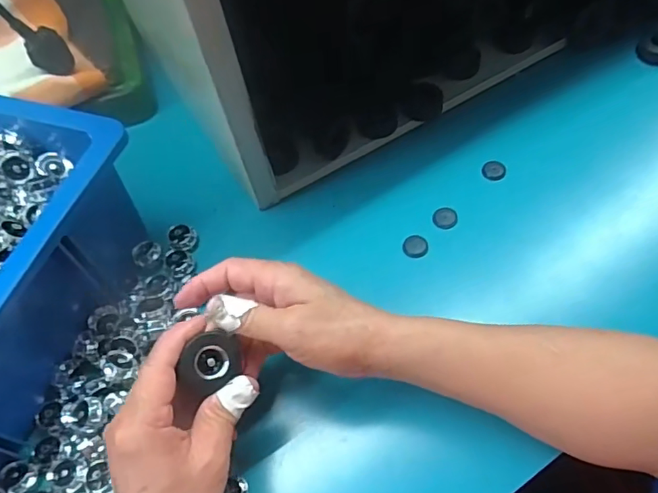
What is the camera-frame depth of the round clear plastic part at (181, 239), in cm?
44.0
